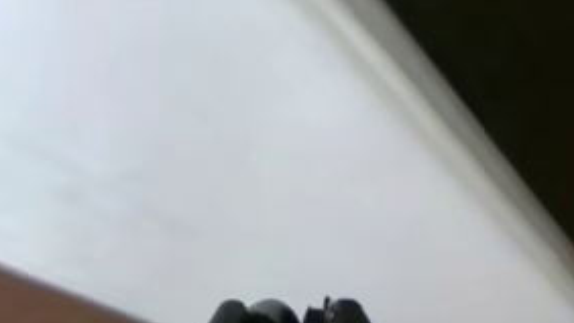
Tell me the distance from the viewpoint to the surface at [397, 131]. 497 mm
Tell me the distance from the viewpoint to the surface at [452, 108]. 522 mm
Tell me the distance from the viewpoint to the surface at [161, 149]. 472 mm
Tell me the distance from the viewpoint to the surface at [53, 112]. 426 mm
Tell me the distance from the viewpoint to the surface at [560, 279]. 767 mm
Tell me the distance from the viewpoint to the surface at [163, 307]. 667 mm
